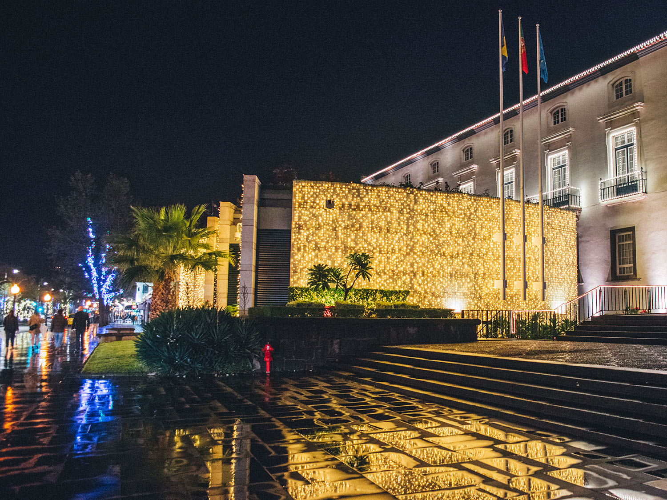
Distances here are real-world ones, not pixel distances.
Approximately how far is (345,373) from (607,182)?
61.9ft

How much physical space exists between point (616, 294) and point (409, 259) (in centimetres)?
1075

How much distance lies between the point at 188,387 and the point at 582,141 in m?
23.5

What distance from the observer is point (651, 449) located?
17.2 feet

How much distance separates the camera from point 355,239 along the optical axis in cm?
1984

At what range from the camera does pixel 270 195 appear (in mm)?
20266

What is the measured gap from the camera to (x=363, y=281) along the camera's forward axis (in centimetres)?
1955

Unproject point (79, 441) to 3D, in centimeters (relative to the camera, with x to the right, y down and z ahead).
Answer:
(-303, 228, 578)

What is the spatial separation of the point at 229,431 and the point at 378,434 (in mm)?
1927

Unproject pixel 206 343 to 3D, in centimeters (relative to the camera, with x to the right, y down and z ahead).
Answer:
(-319, 236, 1221)

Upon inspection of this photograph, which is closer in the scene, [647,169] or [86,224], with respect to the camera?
[647,169]

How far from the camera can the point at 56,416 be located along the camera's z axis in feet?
23.7

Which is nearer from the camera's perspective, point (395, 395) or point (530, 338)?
point (395, 395)

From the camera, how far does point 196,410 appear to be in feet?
25.5

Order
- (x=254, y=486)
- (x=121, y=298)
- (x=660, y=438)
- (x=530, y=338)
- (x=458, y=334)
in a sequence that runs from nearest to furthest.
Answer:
(x=254, y=486)
(x=660, y=438)
(x=458, y=334)
(x=530, y=338)
(x=121, y=298)

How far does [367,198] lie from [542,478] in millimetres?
16337

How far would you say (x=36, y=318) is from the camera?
917 inches

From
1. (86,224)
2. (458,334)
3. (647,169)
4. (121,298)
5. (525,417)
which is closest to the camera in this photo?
(525,417)

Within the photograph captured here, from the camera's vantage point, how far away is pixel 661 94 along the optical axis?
850 inches

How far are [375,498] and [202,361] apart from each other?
886 cm

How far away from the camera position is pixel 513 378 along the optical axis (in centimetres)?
846

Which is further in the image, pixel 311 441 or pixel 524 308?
pixel 524 308

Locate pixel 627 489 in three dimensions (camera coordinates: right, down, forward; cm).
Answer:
(254, 207, 419)
